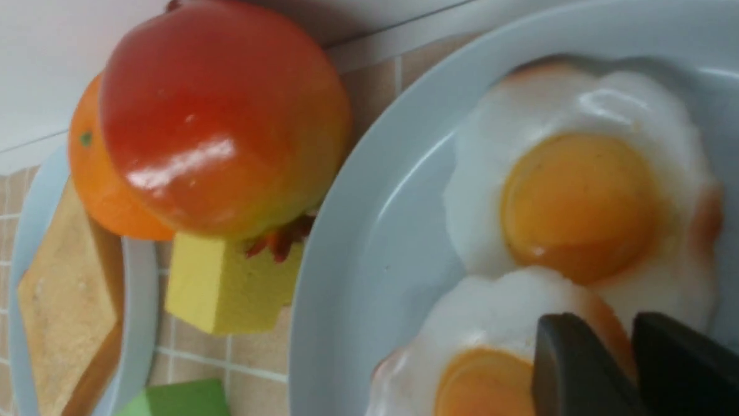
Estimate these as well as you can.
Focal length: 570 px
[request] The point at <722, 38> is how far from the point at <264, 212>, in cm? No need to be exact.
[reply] Close to 12 centimetres.
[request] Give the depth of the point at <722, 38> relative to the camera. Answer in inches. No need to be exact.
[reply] Depth: 5 inches.
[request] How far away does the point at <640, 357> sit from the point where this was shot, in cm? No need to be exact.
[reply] It's about 10 centimetres away.
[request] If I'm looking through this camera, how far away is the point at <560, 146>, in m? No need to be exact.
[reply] Estimated at 0.14 metres.
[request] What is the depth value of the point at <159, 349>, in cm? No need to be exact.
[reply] Depth: 29 centimetres.
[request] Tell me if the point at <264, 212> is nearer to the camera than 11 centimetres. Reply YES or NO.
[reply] NO.
